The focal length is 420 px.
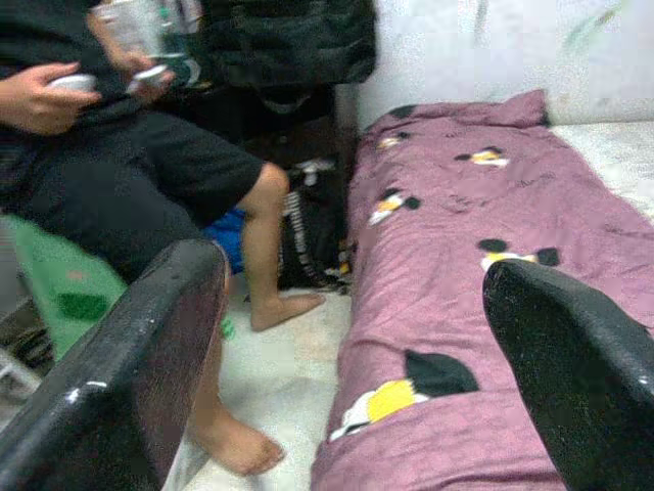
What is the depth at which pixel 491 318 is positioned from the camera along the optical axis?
10.2 centimetres

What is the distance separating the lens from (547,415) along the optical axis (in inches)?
3.07

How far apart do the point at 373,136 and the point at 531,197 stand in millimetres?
601

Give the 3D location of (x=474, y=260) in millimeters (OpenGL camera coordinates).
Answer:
(246, -26, -704)

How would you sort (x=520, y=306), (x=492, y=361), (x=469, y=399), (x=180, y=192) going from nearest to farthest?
(x=520, y=306) < (x=469, y=399) < (x=492, y=361) < (x=180, y=192)

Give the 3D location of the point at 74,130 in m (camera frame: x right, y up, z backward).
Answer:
(-0.435, 0.195, -0.711)

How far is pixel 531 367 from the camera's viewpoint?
8.3 cm

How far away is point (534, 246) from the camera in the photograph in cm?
71.9

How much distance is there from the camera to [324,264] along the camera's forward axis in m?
1.274

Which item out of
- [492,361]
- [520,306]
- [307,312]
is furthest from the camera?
[307,312]

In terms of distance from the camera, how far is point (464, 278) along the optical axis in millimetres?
664

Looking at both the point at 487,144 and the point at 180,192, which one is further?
the point at 487,144

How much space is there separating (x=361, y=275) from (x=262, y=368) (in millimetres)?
421

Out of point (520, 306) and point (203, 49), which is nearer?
point (520, 306)

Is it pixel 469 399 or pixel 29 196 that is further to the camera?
pixel 29 196

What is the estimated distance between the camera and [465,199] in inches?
34.87

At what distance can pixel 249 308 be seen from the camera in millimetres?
1268

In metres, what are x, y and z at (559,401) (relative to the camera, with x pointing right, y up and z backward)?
(0.041, -0.028, -0.074)

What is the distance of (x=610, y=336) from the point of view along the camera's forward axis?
6.2 centimetres

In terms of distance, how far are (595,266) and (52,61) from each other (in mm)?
947

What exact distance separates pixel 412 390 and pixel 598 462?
459 mm

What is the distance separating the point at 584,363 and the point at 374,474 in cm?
37.7

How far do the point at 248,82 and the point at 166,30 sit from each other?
0.380 m
